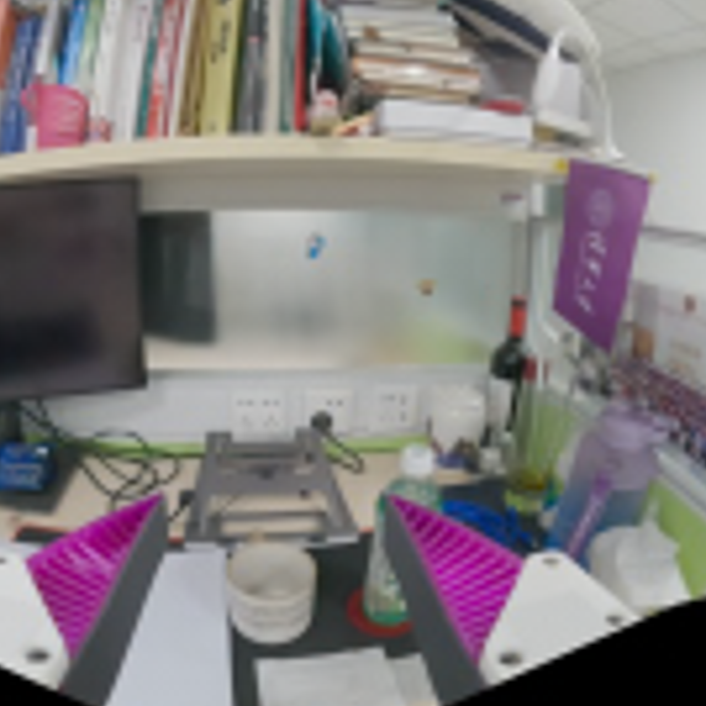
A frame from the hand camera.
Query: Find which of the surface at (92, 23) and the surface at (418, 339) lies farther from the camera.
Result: surface at (418, 339)
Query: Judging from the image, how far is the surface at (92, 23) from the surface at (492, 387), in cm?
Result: 81.0
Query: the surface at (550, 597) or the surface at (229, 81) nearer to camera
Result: surface at (550, 597)
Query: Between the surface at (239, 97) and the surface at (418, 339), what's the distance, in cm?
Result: 50.0
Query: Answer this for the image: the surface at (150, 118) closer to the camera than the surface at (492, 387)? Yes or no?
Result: Yes.
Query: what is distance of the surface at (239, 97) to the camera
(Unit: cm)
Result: 46.4
